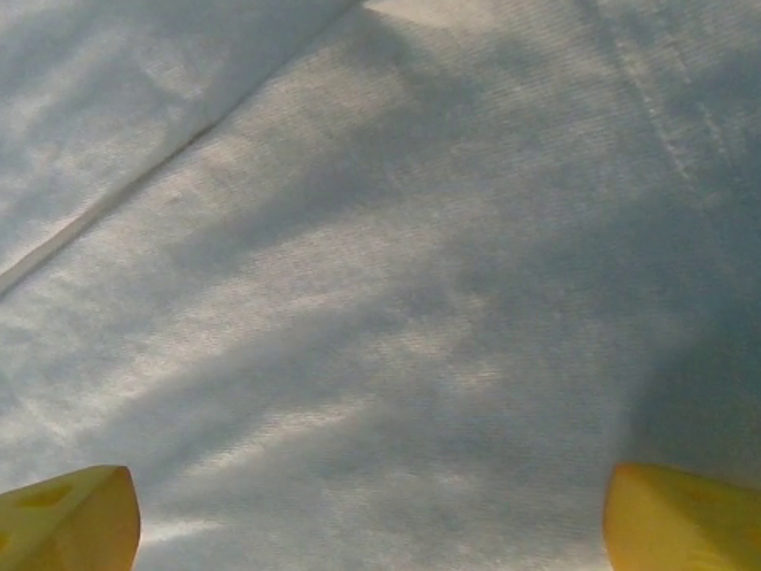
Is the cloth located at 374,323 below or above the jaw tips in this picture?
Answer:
Above.
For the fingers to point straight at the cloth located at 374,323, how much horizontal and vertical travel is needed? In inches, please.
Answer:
Right by 0.0 in, then up by 0.3 in.
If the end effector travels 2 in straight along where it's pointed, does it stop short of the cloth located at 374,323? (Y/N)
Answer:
N.
